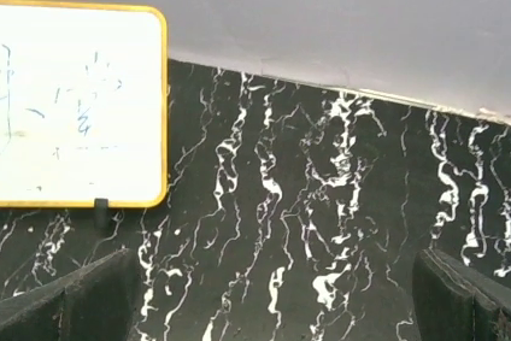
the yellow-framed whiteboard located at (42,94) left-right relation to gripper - Left
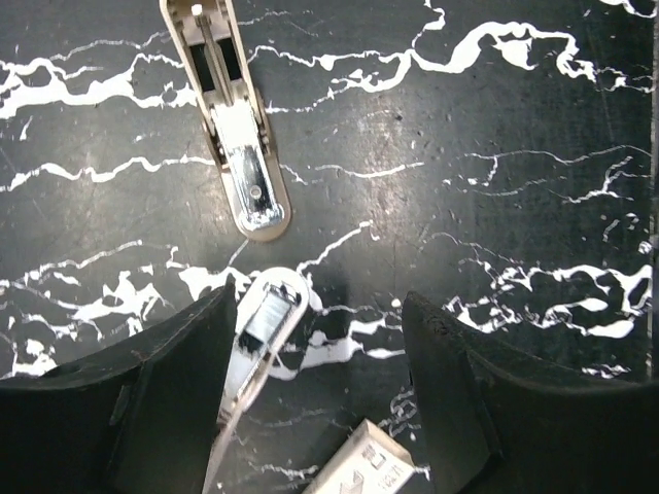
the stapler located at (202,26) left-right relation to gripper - Left
